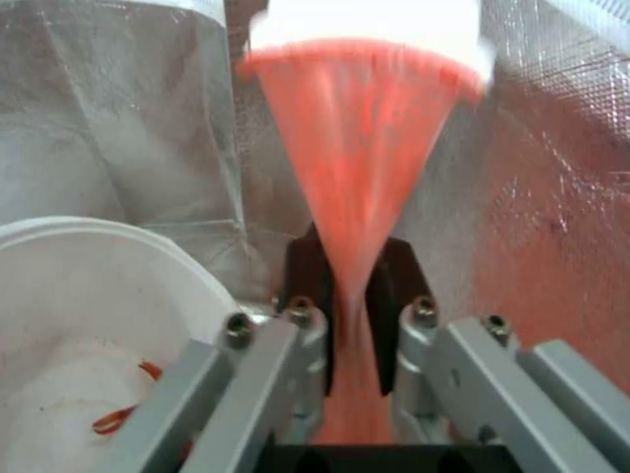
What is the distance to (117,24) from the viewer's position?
0.573 ft

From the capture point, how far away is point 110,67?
0.605 feet

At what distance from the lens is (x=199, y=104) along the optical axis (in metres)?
0.207

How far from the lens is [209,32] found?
0.604 feet

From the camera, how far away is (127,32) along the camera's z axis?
0.578 ft

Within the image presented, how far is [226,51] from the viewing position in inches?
7.54

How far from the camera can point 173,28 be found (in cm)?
17.9

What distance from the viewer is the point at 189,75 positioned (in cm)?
19.4
